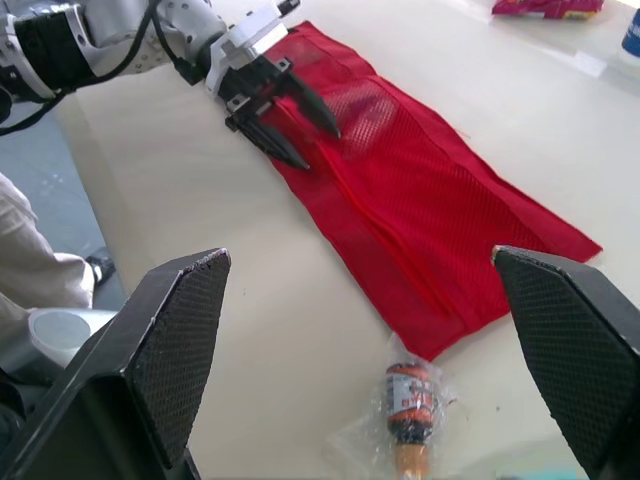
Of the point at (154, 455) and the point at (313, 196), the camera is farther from the point at (313, 196).
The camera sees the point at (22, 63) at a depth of 330 millimetres.
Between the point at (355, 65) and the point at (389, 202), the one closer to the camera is the point at (389, 202).
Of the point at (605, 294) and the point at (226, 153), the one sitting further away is the point at (226, 153).
